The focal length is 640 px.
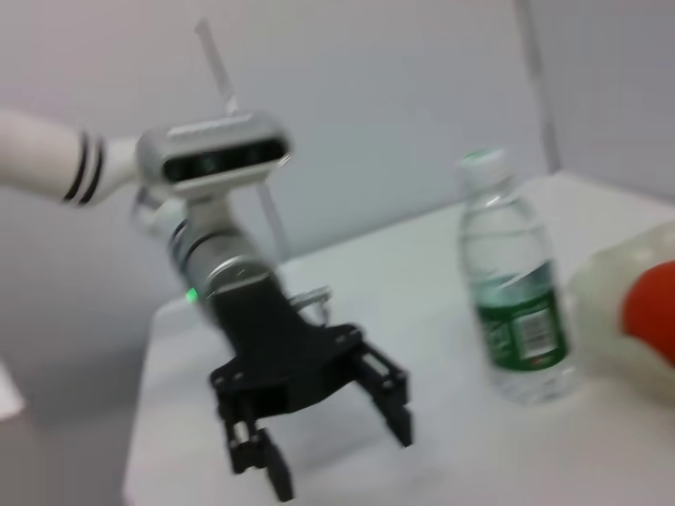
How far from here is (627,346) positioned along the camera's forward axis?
1.274 ft

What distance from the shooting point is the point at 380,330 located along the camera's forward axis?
2.015 feet

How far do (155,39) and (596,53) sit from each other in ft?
1.71

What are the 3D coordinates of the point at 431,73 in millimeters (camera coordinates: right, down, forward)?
(116, -242, 855)

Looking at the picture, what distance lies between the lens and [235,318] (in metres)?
0.37

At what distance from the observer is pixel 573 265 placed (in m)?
0.63

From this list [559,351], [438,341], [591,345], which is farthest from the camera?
[438,341]

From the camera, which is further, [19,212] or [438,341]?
[19,212]

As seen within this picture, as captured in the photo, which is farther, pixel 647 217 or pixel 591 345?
pixel 647 217

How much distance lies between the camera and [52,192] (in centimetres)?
44.9

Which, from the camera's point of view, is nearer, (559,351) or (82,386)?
(559,351)

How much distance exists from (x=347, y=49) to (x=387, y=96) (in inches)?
3.19

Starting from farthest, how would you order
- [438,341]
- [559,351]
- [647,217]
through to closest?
[647,217] > [438,341] > [559,351]

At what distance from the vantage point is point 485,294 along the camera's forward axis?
425 mm

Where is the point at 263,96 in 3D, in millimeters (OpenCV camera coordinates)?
(-106, -205, 829)

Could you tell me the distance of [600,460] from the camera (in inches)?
15.09

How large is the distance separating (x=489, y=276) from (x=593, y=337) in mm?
78

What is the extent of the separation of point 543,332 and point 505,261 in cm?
5.6

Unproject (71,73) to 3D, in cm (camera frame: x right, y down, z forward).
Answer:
(-33.0, -21.9, 77.9)

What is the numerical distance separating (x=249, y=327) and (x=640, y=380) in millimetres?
271

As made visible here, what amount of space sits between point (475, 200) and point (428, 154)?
48.8 centimetres

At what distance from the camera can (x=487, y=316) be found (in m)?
0.43

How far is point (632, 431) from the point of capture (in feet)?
1.30
